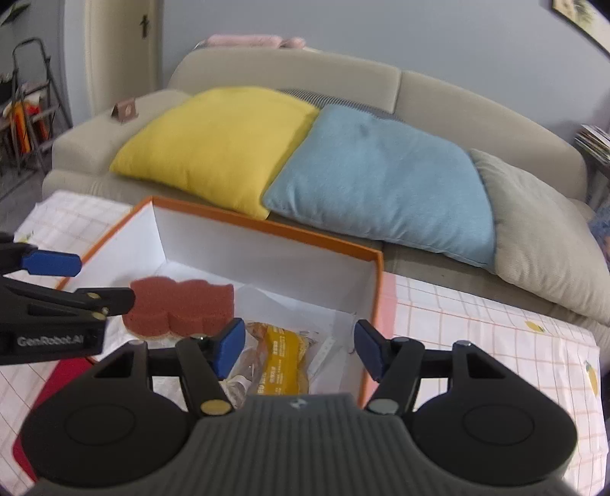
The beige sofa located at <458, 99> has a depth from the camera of 32.0 inches.
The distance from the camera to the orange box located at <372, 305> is 9.6 inches.
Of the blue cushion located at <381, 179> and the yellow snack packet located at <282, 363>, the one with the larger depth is the blue cushion.
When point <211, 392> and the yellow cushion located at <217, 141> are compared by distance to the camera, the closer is point <211, 392>.
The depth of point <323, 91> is 35.9 inches.
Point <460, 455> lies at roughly 1.5 inches from the camera.
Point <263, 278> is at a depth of 14.0 inches.
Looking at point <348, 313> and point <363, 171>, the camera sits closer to point <348, 313>.
